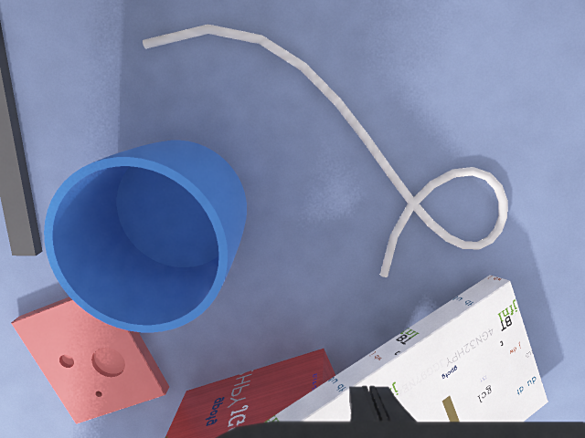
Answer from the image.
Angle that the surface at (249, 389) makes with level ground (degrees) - 90 degrees
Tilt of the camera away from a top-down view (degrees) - 18 degrees
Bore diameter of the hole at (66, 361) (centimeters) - 1 cm
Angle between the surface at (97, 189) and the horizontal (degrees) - 87 degrees
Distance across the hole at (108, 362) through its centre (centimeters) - 2 cm
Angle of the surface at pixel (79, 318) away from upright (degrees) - 90 degrees
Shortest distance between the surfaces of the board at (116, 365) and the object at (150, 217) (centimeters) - 3 cm
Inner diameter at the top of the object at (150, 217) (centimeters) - 7 cm
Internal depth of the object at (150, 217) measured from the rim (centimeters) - 6 cm
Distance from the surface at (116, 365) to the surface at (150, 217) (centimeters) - 10 cm
